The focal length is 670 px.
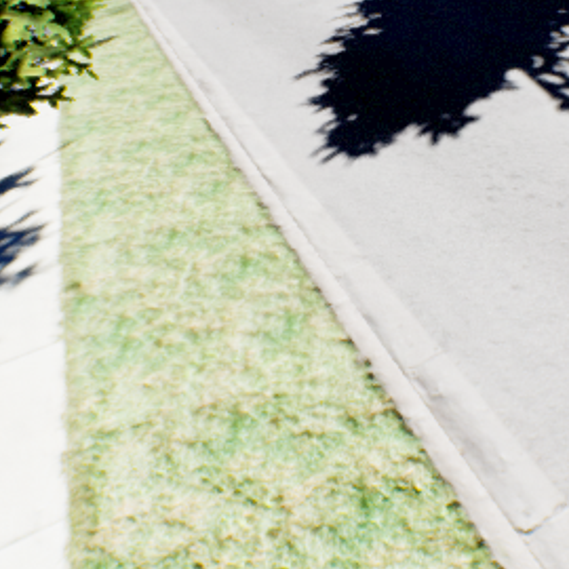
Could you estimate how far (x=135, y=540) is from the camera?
13.6ft

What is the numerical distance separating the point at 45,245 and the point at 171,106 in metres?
3.55

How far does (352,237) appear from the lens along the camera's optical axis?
618 centimetres

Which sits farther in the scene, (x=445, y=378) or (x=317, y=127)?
(x=317, y=127)

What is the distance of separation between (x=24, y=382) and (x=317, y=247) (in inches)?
97.7

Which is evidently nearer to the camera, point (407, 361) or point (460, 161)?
point (407, 361)

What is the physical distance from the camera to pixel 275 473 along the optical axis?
166 inches

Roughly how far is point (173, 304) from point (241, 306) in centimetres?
62

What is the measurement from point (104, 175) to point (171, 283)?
289cm

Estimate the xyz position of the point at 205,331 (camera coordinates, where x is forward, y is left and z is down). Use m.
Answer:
(5.44, 0.56, 0.30)

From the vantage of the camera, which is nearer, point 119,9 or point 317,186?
point 317,186

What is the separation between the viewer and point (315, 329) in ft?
16.8

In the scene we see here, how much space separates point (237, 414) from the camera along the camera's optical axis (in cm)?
467

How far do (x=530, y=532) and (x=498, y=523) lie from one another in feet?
0.64

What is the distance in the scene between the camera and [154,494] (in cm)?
436

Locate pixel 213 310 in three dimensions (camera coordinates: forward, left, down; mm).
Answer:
(5625, 523, 152)

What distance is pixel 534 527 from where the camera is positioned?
3.62 m

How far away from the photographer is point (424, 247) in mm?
5752

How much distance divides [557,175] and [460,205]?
1.00 metres

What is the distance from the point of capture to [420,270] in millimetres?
5519

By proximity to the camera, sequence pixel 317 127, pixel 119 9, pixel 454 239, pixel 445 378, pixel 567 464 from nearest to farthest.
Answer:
pixel 567 464
pixel 445 378
pixel 454 239
pixel 317 127
pixel 119 9

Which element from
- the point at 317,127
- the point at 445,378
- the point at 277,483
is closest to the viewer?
the point at 277,483

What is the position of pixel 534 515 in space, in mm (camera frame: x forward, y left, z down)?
(3667, -1317, 1162)
